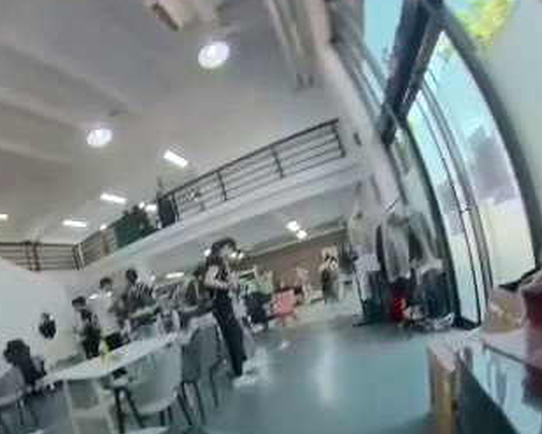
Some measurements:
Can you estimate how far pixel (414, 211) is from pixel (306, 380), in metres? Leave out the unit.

2.123

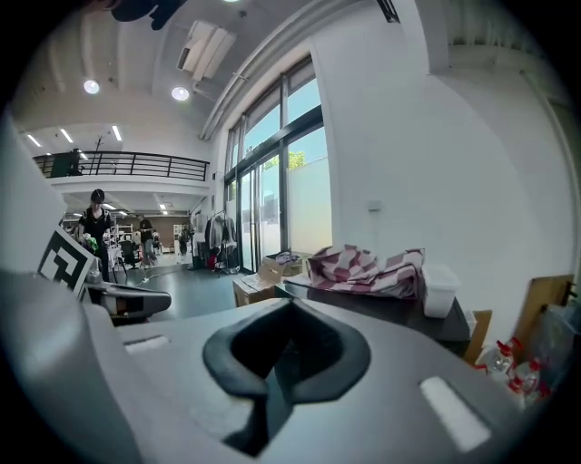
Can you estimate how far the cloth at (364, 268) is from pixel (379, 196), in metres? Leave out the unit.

0.714

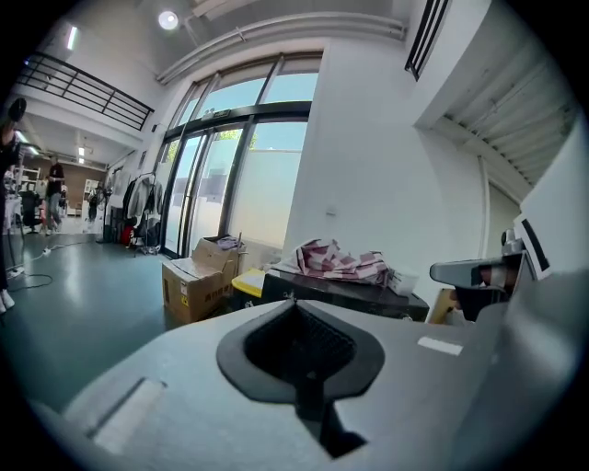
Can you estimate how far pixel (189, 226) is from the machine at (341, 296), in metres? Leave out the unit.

2.335

